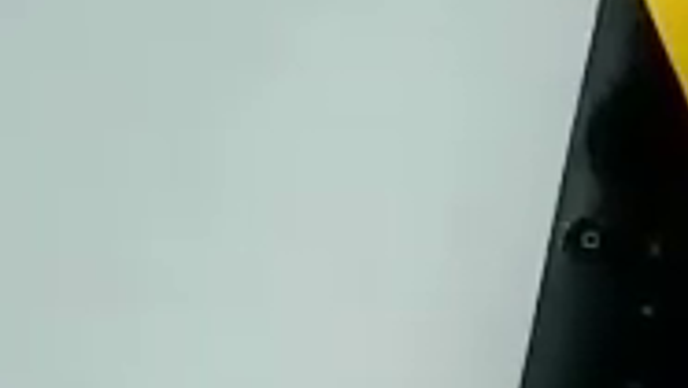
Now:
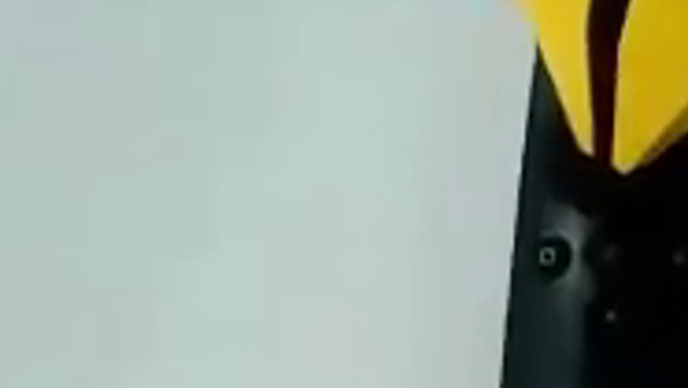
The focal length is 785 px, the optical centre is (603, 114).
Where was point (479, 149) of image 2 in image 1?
[507, 136]
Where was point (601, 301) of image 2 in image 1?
[638, 294]
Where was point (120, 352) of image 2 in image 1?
[143, 320]
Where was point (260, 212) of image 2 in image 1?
[289, 188]
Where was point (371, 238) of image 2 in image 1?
[398, 218]
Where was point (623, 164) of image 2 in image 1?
moved
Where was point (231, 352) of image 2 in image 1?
[253, 325]
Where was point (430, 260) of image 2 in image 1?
[455, 242]
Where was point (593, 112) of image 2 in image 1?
moved
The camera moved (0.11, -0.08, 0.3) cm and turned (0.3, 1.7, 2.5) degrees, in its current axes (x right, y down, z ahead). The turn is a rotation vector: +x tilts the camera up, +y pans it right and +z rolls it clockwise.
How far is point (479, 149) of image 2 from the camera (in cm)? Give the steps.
Match in image 1: (507, 136)
Lens distortion: small
With the camera's turn undone = (507, 136) rotated by (-0.3, -1.7, -2.5) degrees = (484, 145)
Shift in x = 484 - 479 = 5 px, too small to triangulate
Depth ≈ 17.1 cm
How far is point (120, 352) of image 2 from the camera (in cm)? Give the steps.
Match in image 1: (143, 320)
Lens distortion: too large to triangulate
Depth ≈ 14.0 cm
